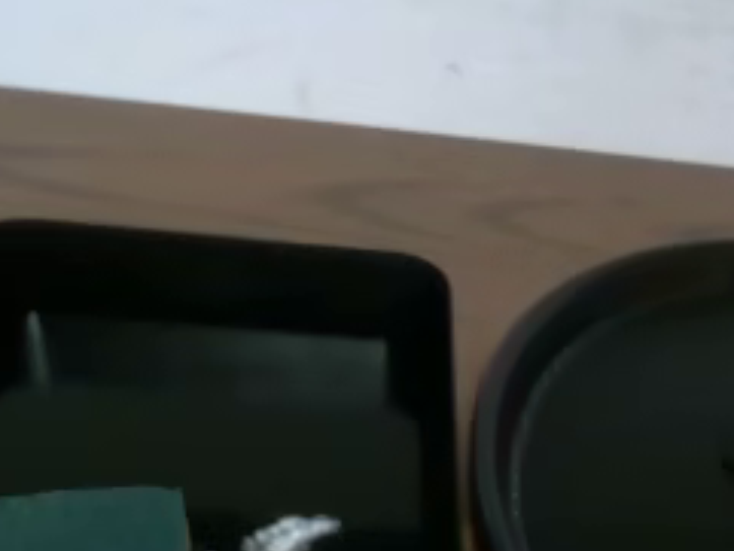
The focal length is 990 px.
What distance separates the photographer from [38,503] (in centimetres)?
28.5

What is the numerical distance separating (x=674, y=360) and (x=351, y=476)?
0.158 meters

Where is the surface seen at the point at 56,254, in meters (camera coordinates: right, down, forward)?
(-0.120, -0.008, 0.405)

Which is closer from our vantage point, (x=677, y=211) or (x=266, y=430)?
(x=266, y=430)

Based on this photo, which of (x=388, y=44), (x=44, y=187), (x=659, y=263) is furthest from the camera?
(x=388, y=44)

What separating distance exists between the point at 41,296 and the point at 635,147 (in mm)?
374

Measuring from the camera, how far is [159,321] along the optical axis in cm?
41.8

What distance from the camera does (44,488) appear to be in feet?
1.114

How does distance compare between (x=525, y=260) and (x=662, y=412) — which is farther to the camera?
(x=525, y=260)

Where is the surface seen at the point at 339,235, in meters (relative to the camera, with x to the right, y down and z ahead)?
(-0.012, -0.019, 0.497)

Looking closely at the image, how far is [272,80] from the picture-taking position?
60.8 cm

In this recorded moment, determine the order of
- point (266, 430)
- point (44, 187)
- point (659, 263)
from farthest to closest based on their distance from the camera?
point (44, 187), point (659, 263), point (266, 430)

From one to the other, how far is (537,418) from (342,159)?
242mm

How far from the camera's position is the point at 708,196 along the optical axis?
22.72 inches

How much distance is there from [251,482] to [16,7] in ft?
1.217

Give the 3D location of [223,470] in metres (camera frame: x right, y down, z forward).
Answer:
(-0.048, 0.068, 0.351)

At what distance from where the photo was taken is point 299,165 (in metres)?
0.562

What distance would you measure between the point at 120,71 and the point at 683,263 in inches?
13.89

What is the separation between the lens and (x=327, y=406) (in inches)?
15.09

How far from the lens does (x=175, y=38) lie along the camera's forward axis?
0.598 meters

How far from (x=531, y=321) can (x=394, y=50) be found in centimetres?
24.6

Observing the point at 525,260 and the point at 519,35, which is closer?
the point at 525,260

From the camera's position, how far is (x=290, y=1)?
1.907ft
